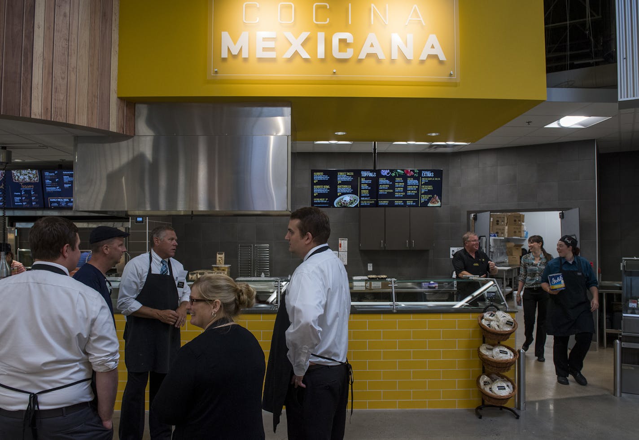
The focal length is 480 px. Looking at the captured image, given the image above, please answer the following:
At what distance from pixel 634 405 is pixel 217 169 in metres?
4.53

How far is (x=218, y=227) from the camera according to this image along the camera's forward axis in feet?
31.5

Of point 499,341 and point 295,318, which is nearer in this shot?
point 295,318

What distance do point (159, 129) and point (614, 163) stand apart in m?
8.60

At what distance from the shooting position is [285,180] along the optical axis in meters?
4.00

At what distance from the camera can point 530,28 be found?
12.6 ft

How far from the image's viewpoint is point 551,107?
19.5ft

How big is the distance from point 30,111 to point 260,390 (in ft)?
8.19

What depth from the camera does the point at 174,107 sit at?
4.00 metres

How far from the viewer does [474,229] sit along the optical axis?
9.47 m

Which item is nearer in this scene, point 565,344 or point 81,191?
point 81,191

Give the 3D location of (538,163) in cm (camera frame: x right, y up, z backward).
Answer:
(390, 100, -860)

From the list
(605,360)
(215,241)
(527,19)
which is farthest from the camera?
(215,241)

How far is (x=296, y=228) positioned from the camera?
8.55 feet

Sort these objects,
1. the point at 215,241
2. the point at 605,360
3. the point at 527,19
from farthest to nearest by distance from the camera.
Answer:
the point at 215,241 → the point at 605,360 → the point at 527,19

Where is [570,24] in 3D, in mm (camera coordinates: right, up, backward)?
(4150, 3230, -7992)

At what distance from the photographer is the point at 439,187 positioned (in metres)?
6.45

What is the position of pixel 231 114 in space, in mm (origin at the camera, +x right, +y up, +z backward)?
(-731, 872, -4008)

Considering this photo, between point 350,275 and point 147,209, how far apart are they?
19.8 ft

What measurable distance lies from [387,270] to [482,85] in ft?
20.3

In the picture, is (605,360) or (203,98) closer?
(203,98)

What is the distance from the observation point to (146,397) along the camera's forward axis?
4.46 m

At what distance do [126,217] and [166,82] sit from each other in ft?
7.46
